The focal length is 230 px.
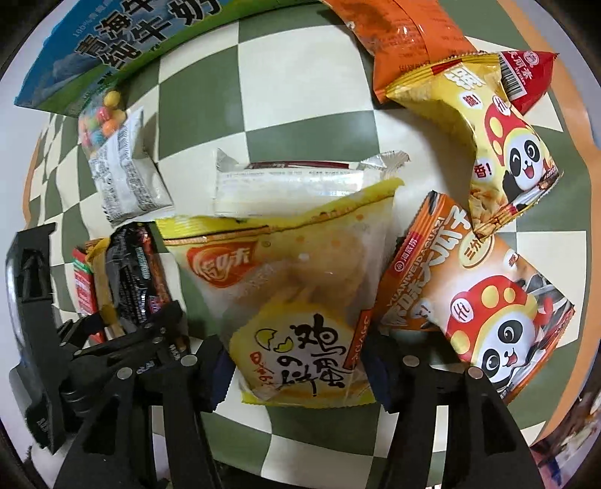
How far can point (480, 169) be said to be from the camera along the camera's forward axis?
0.07m

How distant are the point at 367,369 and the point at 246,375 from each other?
52mm

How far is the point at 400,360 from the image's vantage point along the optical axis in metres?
0.07

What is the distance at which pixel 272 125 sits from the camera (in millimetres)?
125

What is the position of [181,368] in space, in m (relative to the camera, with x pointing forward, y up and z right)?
(0.069, -0.041, -0.043)

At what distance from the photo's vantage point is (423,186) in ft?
0.35

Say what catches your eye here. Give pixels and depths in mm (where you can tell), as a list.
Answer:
- orange panda seed bag (477, 311): 73 mm
- milk carton box (123, 41)
- yellow egg-biscuit pack (293, 300): 73 mm
- yellow panda bag (496, 143)
- white wrapped bar (296, 183)

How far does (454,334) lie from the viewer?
0.247 feet

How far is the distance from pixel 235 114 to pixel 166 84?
0.09 metres

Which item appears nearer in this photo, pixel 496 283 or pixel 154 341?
pixel 496 283

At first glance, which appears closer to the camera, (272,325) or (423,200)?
(272,325)

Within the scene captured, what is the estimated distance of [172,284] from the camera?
0.479 feet

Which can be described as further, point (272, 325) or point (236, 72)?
point (236, 72)

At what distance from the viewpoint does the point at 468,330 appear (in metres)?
0.07

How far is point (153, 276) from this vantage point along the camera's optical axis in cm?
13.6

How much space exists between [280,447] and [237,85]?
261 mm

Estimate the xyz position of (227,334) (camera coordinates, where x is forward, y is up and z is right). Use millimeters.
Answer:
(79, -30, -27)

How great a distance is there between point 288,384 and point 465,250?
96 millimetres
